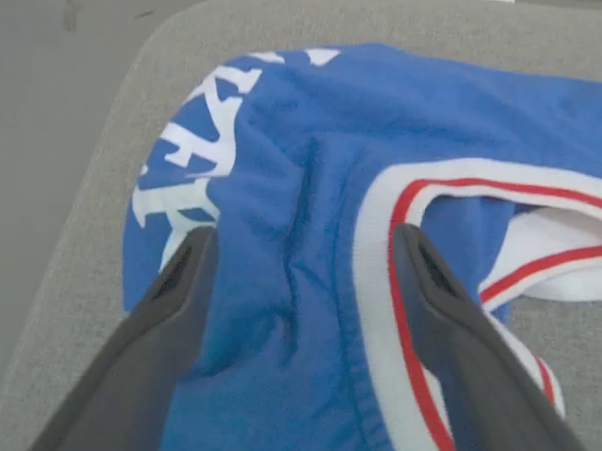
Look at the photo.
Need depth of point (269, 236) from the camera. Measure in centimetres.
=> It's about 12.8cm away.
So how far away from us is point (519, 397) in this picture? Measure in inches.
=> Looks like 2.7in.
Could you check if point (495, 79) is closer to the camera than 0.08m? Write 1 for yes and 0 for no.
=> 0
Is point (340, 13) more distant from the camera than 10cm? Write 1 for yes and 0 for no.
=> 1
